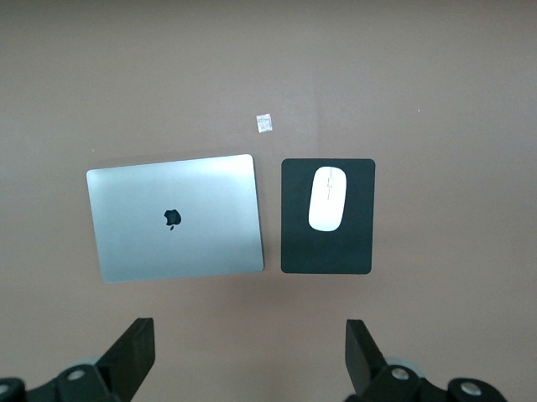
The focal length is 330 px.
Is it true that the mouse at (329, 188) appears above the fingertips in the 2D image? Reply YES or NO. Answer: YES.
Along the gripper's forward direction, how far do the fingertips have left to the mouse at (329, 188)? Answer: 41.6 cm.
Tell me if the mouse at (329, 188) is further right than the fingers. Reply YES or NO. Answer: YES.
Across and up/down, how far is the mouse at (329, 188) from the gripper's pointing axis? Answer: Right by 11.2 cm; up by 5.5 cm.
